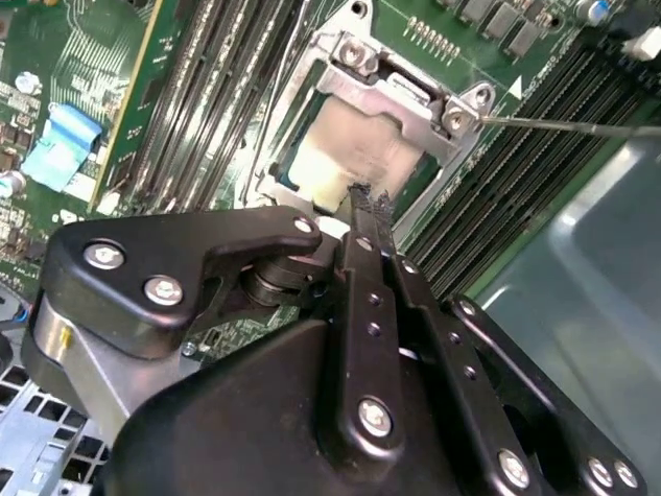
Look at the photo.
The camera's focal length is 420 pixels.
Can you measure the lowered cpu cover located at x=398, y=100 to the thin lever located at x=560, y=126 in centimetres? Reply in plain English.
I get 5.5 cm.

Who's farther from the camera here, the thin lever located at x=560, y=126 or the lowered cpu cover located at x=398, y=100? Reply in plain English.
The lowered cpu cover.

Answer this for the image: the surface at x=194, y=143 closer to the camera than the surface at x=393, y=470?
No.

Give the depth of the surface at x=627, y=427 relative to the camera. Report lengths in centimetres. Reply in plain English.
Roughly 12.4 cm.

Tell me if the surface at x=154, y=345 is nearer to the camera than 20 cm.
Yes.

